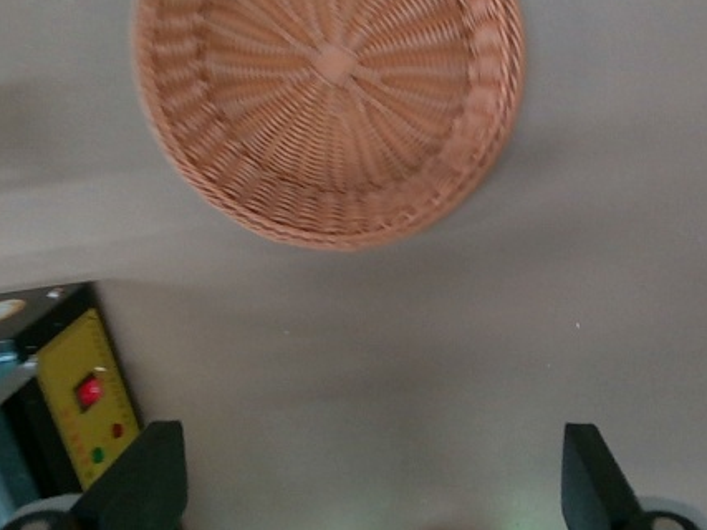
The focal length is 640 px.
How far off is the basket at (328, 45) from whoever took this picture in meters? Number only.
0.515

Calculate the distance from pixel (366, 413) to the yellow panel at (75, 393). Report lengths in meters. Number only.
0.263

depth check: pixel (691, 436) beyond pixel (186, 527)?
no

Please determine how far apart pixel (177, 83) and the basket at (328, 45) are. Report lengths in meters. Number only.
0.123

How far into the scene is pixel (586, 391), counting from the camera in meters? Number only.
0.607

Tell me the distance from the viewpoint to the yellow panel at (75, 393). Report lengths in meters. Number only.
0.592

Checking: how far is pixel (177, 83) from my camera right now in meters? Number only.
0.520

